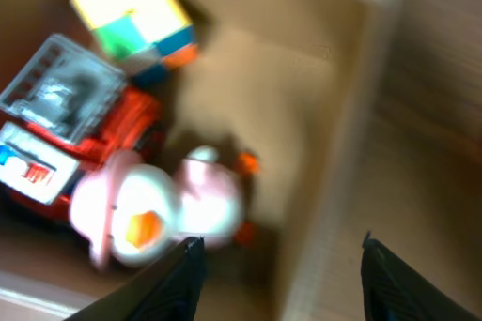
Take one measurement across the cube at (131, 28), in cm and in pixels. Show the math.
Real size ≈ 5.2 cm
Edge pixels: (102, 48), (174, 0)
Size in the image = √((174 − 102)² + (48 − 0)²) = 87 px
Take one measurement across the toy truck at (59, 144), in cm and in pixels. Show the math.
Real size ≈ 9.3 cm
Edge pixels: (14, 198), (122, 72)
Size in the image = √((122 − 14)² + (198 − 72)²) = 166 px
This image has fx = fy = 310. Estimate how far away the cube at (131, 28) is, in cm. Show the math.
Depth = focal length × real size / size in the image = 310 × 5.2 / 87 = 18.5 cm
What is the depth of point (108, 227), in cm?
14.9
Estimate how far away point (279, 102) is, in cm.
24.1
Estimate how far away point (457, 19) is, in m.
0.27
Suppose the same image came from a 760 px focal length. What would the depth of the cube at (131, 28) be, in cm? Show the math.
Depth = focal length × real size / size in the image = 760 × 5.2 / 87 = 45.4 cm
